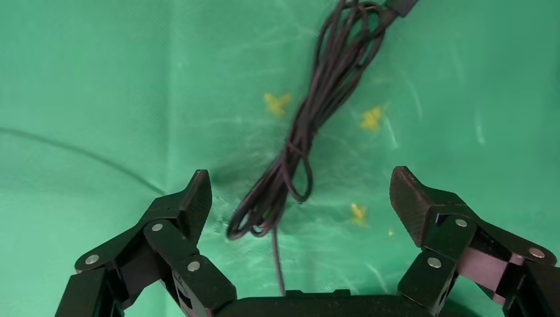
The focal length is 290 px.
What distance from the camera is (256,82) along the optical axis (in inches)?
6.21

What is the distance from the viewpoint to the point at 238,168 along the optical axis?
0.547ft

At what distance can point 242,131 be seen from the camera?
0.533ft

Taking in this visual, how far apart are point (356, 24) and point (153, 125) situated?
0.405ft

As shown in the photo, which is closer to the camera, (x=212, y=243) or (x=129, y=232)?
(x=129, y=232)

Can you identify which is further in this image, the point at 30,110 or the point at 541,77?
the point at 541,77

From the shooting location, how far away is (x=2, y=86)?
0.465ft

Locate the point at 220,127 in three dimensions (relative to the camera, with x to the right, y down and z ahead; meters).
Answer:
(-0.034, -0.019, 0.160)

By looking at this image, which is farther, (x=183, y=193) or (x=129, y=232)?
(x=183, y=193)

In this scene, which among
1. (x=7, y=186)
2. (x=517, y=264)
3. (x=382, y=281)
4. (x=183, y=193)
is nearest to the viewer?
(x=517, y=264)

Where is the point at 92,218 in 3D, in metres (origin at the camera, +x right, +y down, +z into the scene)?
(-0.108, 0.032, 0.162)

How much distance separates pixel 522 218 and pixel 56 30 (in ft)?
1.003

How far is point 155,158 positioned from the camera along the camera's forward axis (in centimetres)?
15.9

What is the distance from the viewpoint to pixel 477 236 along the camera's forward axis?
10.1 cm

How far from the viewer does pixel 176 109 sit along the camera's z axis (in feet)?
0.509

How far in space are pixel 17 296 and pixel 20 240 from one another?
0.036 metres

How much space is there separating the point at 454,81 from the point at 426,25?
0.124ft

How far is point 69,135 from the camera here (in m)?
0.151

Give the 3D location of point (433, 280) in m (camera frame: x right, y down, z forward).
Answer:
(0.040, 0.031, 0.075)

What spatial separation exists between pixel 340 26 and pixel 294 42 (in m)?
0.026

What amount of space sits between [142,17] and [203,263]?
0.420ft

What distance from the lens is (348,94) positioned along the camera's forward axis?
0.162 meters

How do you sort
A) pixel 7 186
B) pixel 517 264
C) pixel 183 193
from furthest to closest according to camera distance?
1. pixel 7 186
2. pixel 183 193
3. pixel 517 264
